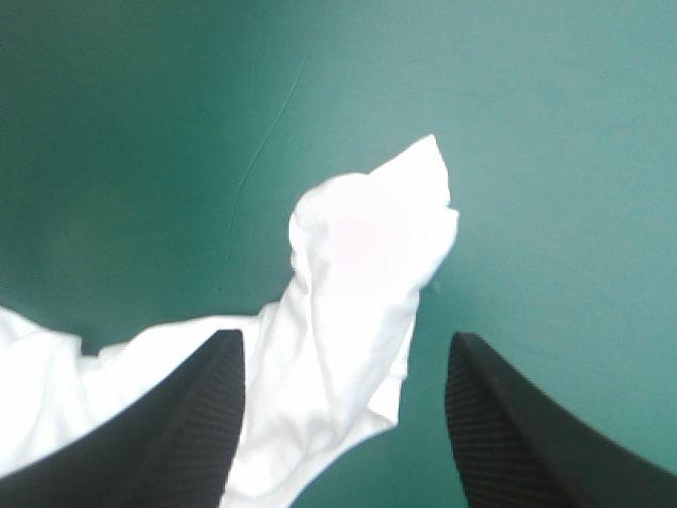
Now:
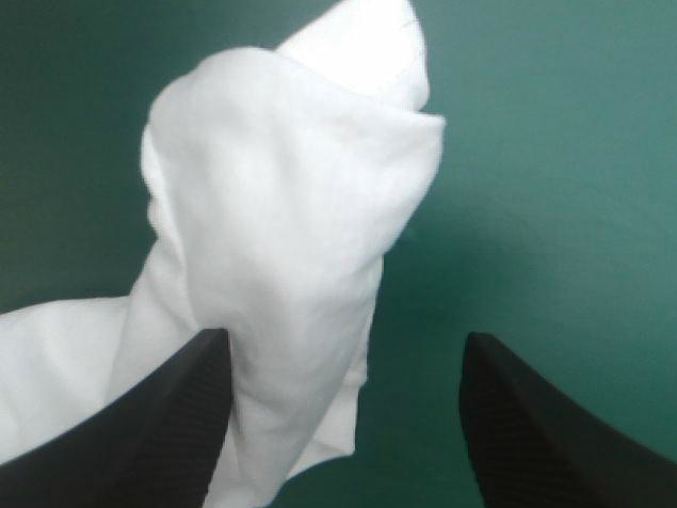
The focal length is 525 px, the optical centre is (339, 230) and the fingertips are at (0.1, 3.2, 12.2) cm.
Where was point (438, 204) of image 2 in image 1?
[455, 268]
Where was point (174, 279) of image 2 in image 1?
[302, 298]
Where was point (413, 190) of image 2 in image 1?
[439, 249]
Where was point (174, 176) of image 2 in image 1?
[308, 241]
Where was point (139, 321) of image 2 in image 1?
[279, 321]
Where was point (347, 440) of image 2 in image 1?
[393, 415]
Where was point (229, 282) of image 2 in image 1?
[335, 299]
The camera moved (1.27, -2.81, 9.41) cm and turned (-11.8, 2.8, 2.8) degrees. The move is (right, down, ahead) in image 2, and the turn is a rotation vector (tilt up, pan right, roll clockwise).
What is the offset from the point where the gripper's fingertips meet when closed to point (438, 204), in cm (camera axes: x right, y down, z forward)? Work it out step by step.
Match in image 1: (455, 268)
Lens distortion: small
With the camera's turn undone = (455, 268) rotated by (11.8, -2.8, -2.8) degrees = (428, 154)
Shift in y = 154 - 204 = -50 px
Pixels from centre = 154 - 230 = -76 px
Depth = (focal length · move down - pixels from centre · move ahead) / shift = (525 · (-2.81) - (-76) · 9.41) / (-50) = (-1475.25 - (-715.16)) / (-50) = -760.09 / (-50) = 15.2 cm
Right of the camera = (x - centre x) · depth / focal length = (438 - 339) · 15.2 / 525 = 2.9 cm
Down from the camera = (y - centre y) · depth / focal length = (204 - 230) · 15.2 / 525 = -0.8 cm
From the fingertips = (right, down, depth) - fingertips = (2.9, -0.8, 15.2) - (0.1, 3.2, 12.2) = (2.8, -4.0, 3.0) cm
Would closing now pinch that exact spot? no
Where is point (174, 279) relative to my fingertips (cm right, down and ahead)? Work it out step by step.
Match in image 1: (302, 298)
Lens distortion: small
With the camera's turn undone = (302, 298) rotated by (11.8, -2.8, -2.8) degrees = (277, 192)
Shift in x = 277 - 174 = 103 px
Pixels from centre = 277 - 339 = -62 px
Depth = (focal length · move right - pixels from centre · move ahead) / shift = (525 · 1.27 - (-62) · 9.41) / 103 = (666.75 - (-583.42)) / 103 = 1250.17 / 103 = 12.1 cm
Right of the camera = (x - centre x) · depth / focal length = (174 - 339) · 12.1 / 525 = -3.8 cm
Down from the camera = (y - centre y) · depth / focal length = (279 - 230) · 12.1 / 525 = 1.1 cm
From the fingertips = (right, down, depth) - fingertips = (-3.8, 1.1, 12.1) - (0.1, 3.2, 12.2) = (-3.9, -2.1, -0.1) cm
Would closing now pinch that exact spot? no
